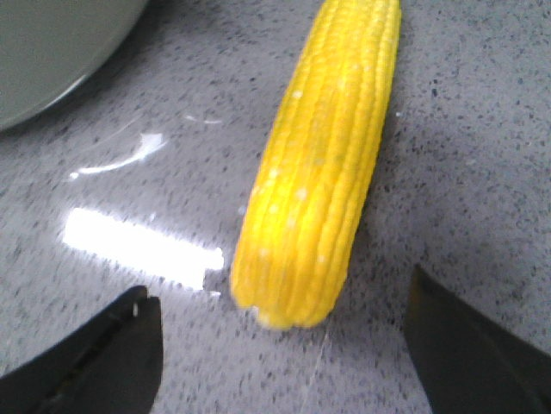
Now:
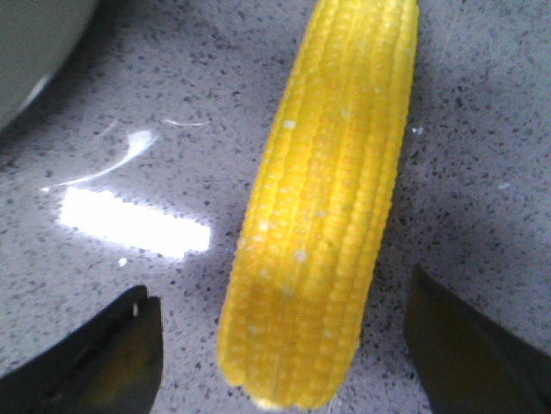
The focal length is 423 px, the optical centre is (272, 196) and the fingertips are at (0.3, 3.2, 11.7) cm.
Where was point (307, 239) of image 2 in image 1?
[307, 181]
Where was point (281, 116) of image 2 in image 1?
[290, 89]
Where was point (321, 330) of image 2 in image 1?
[316, 255]
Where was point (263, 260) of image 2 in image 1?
[272, 199]
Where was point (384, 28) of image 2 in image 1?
[373, 23]
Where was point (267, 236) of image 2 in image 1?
[276, 181]
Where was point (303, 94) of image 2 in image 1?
[308, 71]
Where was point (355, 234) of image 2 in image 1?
[346, 180]
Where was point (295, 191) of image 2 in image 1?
[300, 144]
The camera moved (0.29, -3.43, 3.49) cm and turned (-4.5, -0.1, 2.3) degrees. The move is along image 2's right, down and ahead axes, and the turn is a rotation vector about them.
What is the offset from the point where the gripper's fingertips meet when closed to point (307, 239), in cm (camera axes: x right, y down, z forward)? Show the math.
Match in image 1: (307, 181)
Lens distortion: small
Corrected for the turn = (307, 181) rotated by (4.5, 0.1, -2.3) degrees = (307, 146)
Disparity in y = 146 − 239 = -93 px
Pixels from centre = 146 − 196 = -50 px
Depth = (focal length × move down − pixels from centre × move ahead) ÷ disparity = (423 × (-3.43) − (-50) × 3.49) ÷ (-93) = (-1450.89 − (-174.5)) ÷ (-93) = -1276.39 ÷ (-93) = 13.7 cm
Right of the camera = (x − centre x) × depth ÷ focal length = (307 − 272) × 13.7 ÷ 423 = 1.1 cm
Down from the camera = (y − centre y) × depth ÷ focal length = (239 − 196) × 13.7 ÷ 423 = 1.4 cm
Offset = (right, down, depth) − fingertips = (1.1, 1.4, 13.7) − (0.3, 3.2, 11.7) = (0.8, -1.8, 2.0) cm
Is that point where the fingertips would close? no
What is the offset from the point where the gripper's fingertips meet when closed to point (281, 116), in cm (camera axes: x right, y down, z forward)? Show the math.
Match in image 1: (290, 89)
Lens distortion: small
Corrected for the turn = (290, 89) rotated by (4.5, 0.1, -2.3) degrees = (286, 52)
Disparity in y = 52 − 116 = -64 px
Pixels from centre = 52 − 196 = -144 px
Depth = (focal length × move down − pixels from centre × move ahead) ÷ disparity = (423 × (-3.43) − (-144) × 3.49) ÷ (-64) = (-1450.89 − (-502.56)) ÷ (-64) = -948.33 ÷ (-64) = 14.8 cm
Right of the camera = (x − centre x) × depth ÷ focal length = (281 − 272) × 14.8 ÷ 423 = 0.3 cm
Down from the camera = (y − centre y) × depth ÷ focal length = (116 − 196) × 14.8 ÷ 423 = -2.8 cm
Offset = (right, down, depth) − fingertips = (0.3, -2.8, 14.8) − (0.3, 3.2, 11.7) = (0.0, -6.0, 3.1) cm
Is that point where the fingertips would close? no
